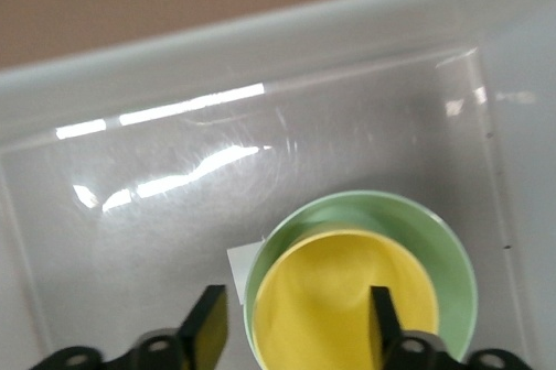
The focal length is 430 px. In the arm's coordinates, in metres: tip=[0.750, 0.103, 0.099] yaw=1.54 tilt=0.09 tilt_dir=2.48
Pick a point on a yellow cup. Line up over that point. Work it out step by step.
Yellow cup: pixel (311, 307)
Spot straight below the gripper: (298, 268)
Offset right in the image ≈ 0.007 m
Offset up in the image ≈ -0.022 m
Image right, in the arm's axes = (cos(yaw), sin(yaw)) = (cos(1.54), sin(1.54)) = (0.031, 1.000)
Image up, in the arm's axes = (-sin(yaw), cos(yaw)) = (-1.000, 0.031)
Move = offset right · image right + offset up · image up = 0.007 · (0.031, 1.000) + (-0.022) · (-1.000, 0.031) = (0.022, 0.006) m
Target = tip + move = (0.750, 0.103) + (0.022, 0.006) = (0.772, 0.109) m
Distance to move = √(0.022² + 0.006²) = 0.023 m
Lined up already (within 0.02 m)? 0.023 ≥ 0.02, so no
